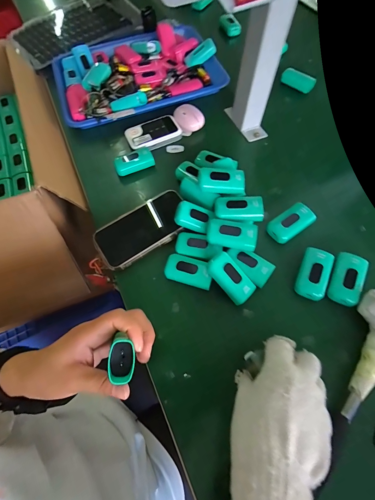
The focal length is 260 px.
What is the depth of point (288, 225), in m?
0.37
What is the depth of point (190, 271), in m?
0.34
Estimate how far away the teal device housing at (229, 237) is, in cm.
35.5
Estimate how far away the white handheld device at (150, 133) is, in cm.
48.1
